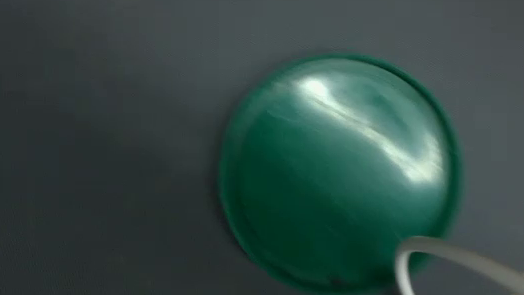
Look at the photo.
A gripper closing on the green lid needs an opening of about 9 cm.
